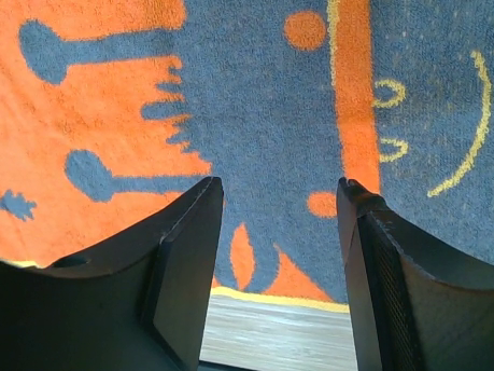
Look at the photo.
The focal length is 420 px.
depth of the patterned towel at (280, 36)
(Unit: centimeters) It's about 19.5cm away.
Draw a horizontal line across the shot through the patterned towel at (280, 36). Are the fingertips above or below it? In the shot, the fingertips are below the patterned towel at (280, 36).
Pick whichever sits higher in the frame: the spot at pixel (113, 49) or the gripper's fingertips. The spot at pixel (113, 49) is higher in the frame.
